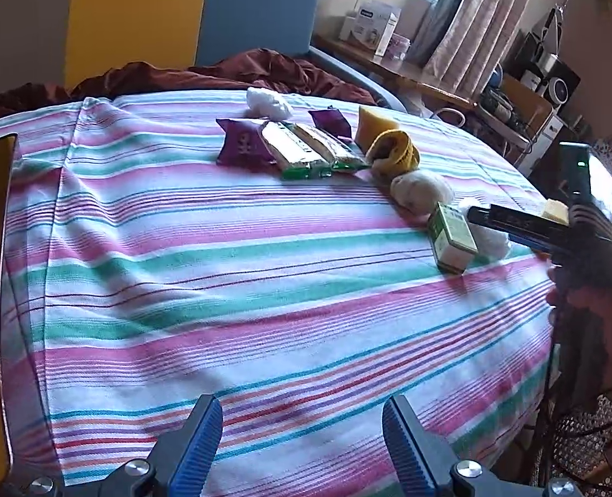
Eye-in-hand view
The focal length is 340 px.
Give the range difference of the point at (277, 115) relative to the point at (154, 259). Use a full sentence. The camera's distance to the point at (277, 115) is greater than its distance to the point at (154, 259) by 22.1 centimeters.
depth check: the point at (382, 41) vs the point at (260, 284), which is farther
Use a full sentence. When the point at (382, 41) and the point at (260, 284) are compared by camera distance, the farther is the point at (382, 41).
Is the point at (152, 90) nearer the camera than the point at (166, 148), or is it the reverse? Use a full sentence. Of the two, the point at (152, 90) and the point at (166, 148), the one nearest the camera is the point at (166, 148).
What distance is the point at (566, 161) from the camera at? Use a full sentence. The point at (566, 161) has a depth from the camera of 22.2 centimeters.
Distance of the point at (154, 259) relative to the point at (260, 284)? Use a full sentence. A straight line from the point at (260, 284) to the point at (154, 259) would be 7.3 centimeters long.
How far apart, point to point, are the point at (152, 90) and the point at (166, 148)? Use a full sentence. The point at (152, 90) and the point at (166, 148) are 21.6 centimeters apart.
